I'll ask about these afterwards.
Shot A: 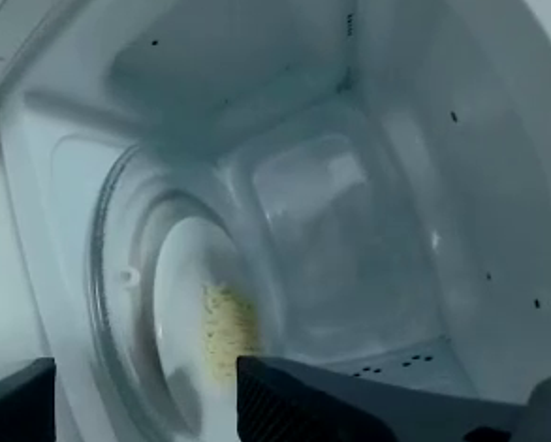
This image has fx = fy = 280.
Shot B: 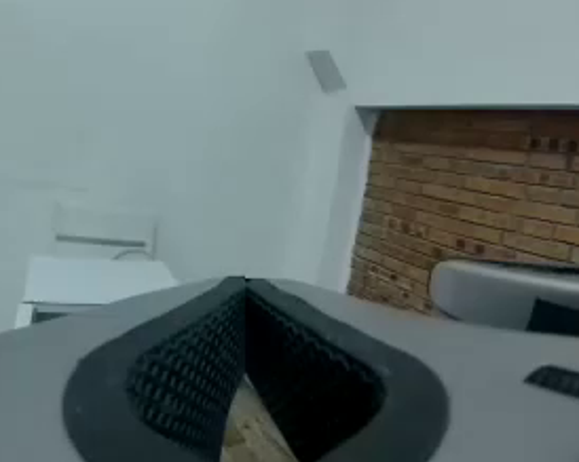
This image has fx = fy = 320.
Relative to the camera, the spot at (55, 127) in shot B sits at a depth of 78 cm.
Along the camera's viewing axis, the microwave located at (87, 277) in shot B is 83 cm out.
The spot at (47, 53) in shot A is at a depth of 9 cm.
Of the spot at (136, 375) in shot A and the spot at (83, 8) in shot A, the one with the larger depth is the spot at (136, 375) in shot A.
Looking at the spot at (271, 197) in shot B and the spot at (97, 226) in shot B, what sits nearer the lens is the spot at (97, 226) in shot B.
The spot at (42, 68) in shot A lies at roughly 9 cm from the camera.
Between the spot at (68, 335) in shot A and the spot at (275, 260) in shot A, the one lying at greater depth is the spot at (275, 260) in shot A.
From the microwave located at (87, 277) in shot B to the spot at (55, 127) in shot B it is 47 cm.
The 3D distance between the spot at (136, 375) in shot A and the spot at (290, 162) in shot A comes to 29 cm.
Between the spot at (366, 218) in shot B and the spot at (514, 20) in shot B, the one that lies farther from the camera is the spot at (366, 218) in shot B.
